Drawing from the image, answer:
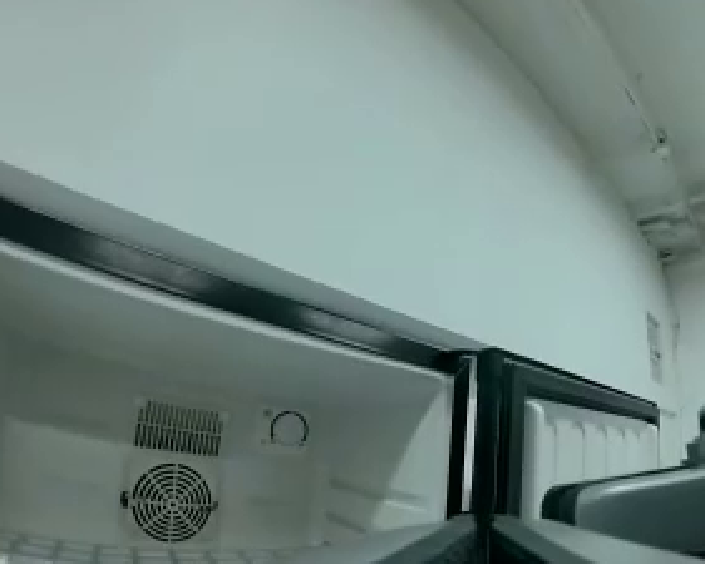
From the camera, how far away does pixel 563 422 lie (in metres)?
0.330

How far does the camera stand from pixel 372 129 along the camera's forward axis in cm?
120.4

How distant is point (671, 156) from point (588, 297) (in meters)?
1.724

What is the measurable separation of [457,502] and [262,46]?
1204 millimetres

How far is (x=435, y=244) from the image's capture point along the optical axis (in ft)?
4.040

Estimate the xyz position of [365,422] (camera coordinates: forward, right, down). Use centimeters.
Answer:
(40.8, 0.9, 15.5)

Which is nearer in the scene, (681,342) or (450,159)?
(450,159)

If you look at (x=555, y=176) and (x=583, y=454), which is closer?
(x=583, y=454)

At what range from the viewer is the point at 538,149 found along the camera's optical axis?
74.67 inches

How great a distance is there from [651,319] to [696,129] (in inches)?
63.01

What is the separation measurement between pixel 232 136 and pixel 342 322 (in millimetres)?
809

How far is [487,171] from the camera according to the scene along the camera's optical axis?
152.8 cm

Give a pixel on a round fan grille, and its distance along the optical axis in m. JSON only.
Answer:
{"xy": [171, 502], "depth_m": 0.371}

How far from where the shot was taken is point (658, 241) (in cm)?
300.3

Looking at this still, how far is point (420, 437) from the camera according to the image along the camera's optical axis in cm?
32.8

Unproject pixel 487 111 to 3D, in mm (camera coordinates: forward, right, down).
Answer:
(1666, 599, -836)

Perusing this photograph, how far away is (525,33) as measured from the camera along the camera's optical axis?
182.8 centimetres

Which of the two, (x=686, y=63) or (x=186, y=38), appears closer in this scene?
(x=186, y=38)
